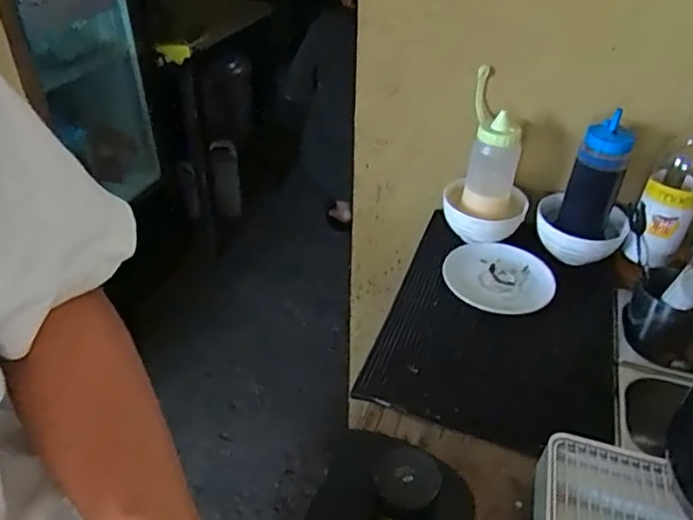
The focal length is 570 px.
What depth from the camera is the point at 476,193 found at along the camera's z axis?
847 mm

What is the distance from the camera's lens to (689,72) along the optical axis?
79.1 cm

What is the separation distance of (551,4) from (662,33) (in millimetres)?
154

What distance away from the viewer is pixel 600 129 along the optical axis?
0.772 m

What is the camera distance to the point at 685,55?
776 millimetres

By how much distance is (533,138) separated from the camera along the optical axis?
34.82 inches

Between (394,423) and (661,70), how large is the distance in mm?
629

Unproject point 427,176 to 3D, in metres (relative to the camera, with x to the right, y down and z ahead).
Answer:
(0.140, -0.145, 0.985)

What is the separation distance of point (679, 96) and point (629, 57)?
0.094m

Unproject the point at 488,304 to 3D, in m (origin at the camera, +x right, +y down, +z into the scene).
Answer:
(0.192, 0.060, 0.768)

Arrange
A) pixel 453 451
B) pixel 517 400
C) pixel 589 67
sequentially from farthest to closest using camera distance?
pixel 589 67 > pixel 517 400 > pixel 453 451

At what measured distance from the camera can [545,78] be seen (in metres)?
0.877

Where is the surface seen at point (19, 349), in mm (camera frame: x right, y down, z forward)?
(-179, 49, 310)

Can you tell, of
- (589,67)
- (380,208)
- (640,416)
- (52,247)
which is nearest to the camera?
(52,247)

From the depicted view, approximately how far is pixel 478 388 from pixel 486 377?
0.019 m

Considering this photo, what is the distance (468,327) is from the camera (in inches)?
31.64

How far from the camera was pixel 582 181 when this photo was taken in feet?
2.630

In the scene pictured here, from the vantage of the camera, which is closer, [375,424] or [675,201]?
[375,424]

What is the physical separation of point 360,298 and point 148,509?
35.19 inches

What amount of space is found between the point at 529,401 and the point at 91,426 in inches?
23.91

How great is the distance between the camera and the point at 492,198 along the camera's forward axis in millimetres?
840

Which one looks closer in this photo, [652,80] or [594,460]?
[594,460]

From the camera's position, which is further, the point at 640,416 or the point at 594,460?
the point at 640,416
